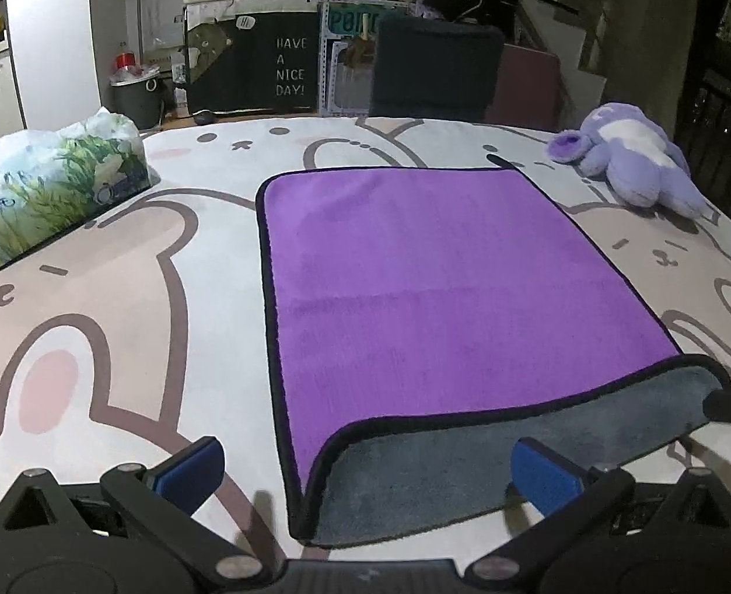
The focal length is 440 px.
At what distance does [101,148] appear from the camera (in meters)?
0.321

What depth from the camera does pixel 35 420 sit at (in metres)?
0.191

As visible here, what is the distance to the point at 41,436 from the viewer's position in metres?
0.185

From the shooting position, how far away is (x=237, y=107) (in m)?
1.910

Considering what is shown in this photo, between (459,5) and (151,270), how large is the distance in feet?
6.435

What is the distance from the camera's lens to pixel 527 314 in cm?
28.8

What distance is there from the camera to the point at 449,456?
186 mm

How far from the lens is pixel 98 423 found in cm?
19.8

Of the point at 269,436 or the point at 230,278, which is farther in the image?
the point at 230,278

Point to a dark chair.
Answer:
(436, 66)

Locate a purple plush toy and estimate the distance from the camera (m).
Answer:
(630, 159), 0.441 m

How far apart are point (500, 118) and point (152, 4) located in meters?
1.872

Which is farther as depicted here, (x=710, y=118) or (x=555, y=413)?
(x=710, y=118)

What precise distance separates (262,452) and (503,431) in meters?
0.119

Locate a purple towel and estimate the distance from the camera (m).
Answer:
(427,293), 0.291 m

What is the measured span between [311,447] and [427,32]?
115.5cm

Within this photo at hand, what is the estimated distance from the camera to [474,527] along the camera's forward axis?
17.7 cm

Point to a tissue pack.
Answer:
[54, 187]

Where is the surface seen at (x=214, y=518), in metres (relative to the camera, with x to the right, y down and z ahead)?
(-0.069, 0.098, 0.170)

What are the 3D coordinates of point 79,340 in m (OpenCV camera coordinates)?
(-0.187, 0.024, 0.239)

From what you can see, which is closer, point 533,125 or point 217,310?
point 217,310
